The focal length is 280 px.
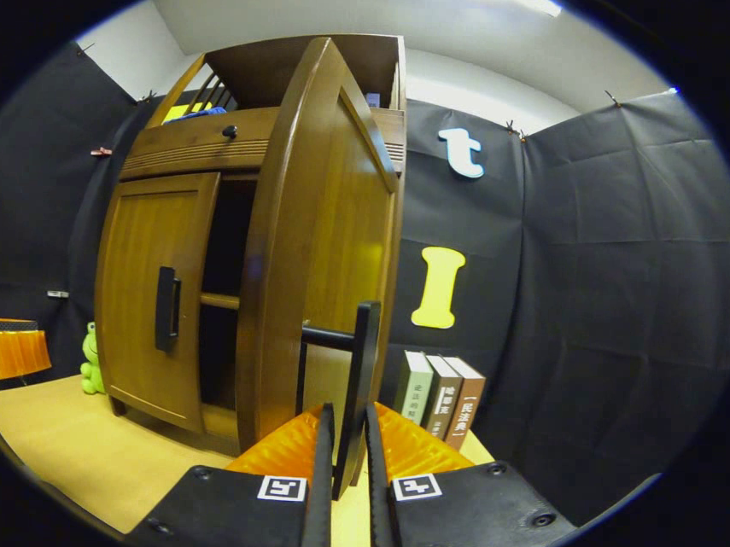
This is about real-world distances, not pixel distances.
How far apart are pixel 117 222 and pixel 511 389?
127.4 centimetres

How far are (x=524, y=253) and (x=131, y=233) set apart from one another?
1.195 m

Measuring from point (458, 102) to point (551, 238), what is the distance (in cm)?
85.8

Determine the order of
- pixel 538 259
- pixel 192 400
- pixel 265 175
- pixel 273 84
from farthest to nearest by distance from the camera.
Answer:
1. pixel 538 259
2. pixel 273 84
3. pixel 192 400
4. pixel 265 175

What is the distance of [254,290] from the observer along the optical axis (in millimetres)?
110

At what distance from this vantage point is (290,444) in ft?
0.283

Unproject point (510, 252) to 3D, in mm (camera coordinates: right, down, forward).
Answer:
(562, -96, 951)

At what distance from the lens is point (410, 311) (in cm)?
93.7

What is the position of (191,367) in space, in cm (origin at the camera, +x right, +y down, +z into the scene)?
(-27.9, 17.3, 35.5)

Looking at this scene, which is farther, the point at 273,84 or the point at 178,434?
the point at 273,84

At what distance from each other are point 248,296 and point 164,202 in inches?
16.60

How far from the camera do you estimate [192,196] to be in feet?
1.218

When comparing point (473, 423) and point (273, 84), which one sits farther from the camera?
point (473, 423)

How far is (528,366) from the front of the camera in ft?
2.585

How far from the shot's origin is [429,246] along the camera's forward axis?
936 mm

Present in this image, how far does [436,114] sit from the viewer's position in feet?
3.212

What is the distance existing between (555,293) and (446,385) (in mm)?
627

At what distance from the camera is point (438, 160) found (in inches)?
37.14

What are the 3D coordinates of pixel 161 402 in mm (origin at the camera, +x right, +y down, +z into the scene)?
(-371, 271, 348)

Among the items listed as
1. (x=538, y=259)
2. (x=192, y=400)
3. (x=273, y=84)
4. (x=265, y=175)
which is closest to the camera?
(x=265, y=175)

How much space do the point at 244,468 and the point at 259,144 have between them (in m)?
0.464

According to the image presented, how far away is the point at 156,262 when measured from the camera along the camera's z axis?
361 mm

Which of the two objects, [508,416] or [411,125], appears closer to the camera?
[508,416]
